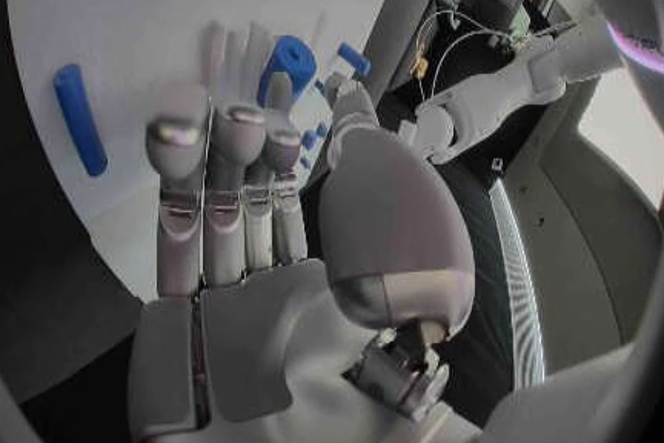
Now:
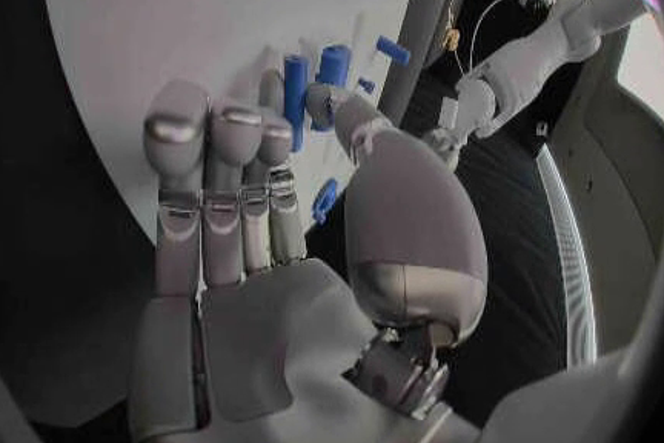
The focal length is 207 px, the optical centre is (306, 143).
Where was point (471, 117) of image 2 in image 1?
[427, 142]
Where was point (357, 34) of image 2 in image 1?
[318, 34]
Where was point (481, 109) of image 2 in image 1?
[439, 136]
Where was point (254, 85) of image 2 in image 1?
[199, 62]
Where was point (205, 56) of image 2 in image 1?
[148, 20]
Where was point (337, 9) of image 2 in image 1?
[299, 3]
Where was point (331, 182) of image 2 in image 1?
hidden
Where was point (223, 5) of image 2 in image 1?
out of view
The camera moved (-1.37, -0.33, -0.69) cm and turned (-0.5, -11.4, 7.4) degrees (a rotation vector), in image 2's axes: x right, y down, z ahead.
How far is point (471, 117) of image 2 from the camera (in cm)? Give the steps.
In image 1: (427, 142)
Lens distortion: too large to triangulate
Depth by eye ≈ 32.2 cm
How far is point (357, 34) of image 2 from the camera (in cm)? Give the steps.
In image 1: (318, 34)
Lens distortion: too large to triangulate
Depth by eye ≈ 20.9 cm
